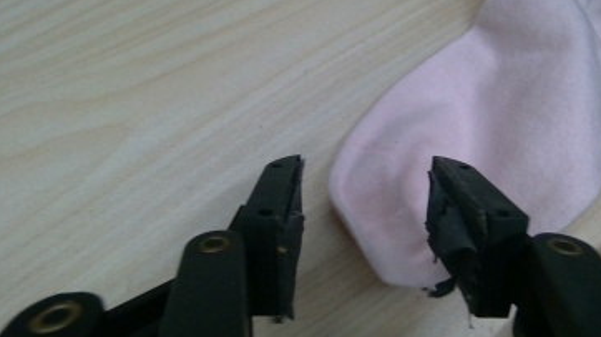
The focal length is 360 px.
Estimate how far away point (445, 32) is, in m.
0.148
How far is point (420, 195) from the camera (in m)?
0.105
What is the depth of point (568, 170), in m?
0.108
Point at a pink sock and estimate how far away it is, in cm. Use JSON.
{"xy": [517, 105], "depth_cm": 10.7}
